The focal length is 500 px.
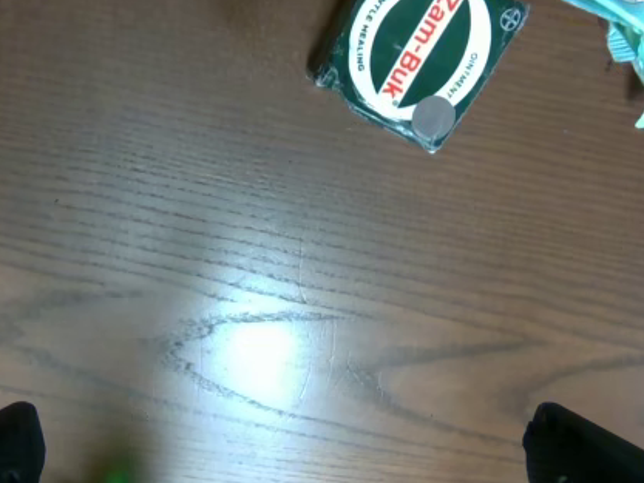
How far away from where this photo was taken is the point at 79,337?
0.261 metres

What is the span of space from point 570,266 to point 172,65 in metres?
0.222

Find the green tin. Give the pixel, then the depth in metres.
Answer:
[419,54], 0.197 metres

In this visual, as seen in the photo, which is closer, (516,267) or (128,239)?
(128,239)

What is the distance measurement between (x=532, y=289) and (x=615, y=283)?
4.6cm

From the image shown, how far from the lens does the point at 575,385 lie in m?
0.309

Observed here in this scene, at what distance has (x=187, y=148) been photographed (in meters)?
0.227

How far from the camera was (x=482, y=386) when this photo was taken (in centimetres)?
30.3

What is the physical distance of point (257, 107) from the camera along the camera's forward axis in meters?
0.223

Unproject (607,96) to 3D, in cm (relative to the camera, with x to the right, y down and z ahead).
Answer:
(12.8, -6.6, 23.9)

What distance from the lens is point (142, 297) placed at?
0.839 ft

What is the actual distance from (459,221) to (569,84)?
0.077 metres

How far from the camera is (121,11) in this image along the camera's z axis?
0.201 metres

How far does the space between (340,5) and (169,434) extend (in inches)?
9.94

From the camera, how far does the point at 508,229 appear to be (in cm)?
26.1

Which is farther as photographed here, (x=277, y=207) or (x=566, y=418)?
(x=277, y=207)

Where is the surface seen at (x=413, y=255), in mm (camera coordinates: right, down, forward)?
(46, 7, 262)

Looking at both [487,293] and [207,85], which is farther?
[487,293]
